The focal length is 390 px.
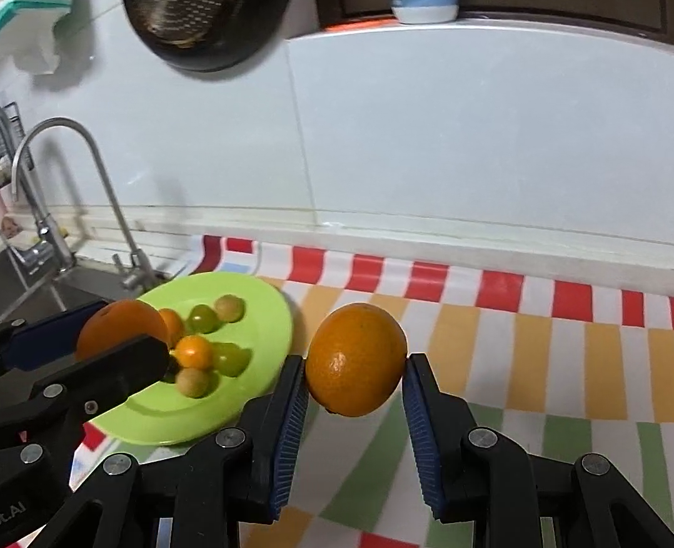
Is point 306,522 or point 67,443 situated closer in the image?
point 67,443

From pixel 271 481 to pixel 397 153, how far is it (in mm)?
324

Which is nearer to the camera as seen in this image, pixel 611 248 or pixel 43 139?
pixel 611 248

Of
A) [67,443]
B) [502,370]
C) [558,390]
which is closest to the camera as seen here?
[67,443]

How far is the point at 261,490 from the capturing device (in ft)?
0.23

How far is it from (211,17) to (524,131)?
0.977 feet

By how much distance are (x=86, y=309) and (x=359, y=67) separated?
0.29m

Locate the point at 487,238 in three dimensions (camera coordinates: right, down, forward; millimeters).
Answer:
(148, -35, 358)

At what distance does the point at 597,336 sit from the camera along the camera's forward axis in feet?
0.94

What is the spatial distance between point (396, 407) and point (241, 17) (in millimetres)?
352

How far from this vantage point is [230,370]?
31.0 cm

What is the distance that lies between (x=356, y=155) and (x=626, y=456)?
1.159 ft

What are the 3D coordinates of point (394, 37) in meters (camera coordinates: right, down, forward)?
(0.046, -0.200, 0.279)

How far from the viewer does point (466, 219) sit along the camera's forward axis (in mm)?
360

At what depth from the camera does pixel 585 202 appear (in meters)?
0.30

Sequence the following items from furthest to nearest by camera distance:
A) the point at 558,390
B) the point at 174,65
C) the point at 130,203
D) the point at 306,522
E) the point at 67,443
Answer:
the point at 130,203 → the point at 174,65 → the point at 558,390 → the point at 306,522 → the point at 67,443

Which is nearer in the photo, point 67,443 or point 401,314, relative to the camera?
point 67,443

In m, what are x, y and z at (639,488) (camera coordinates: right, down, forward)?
(0.203, 0.149, 0.171)

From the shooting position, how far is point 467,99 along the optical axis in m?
0.29

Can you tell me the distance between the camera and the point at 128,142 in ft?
1.55

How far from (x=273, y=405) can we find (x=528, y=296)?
314 millimetres

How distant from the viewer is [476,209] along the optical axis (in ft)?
1.15

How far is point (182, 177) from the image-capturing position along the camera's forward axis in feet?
1.54
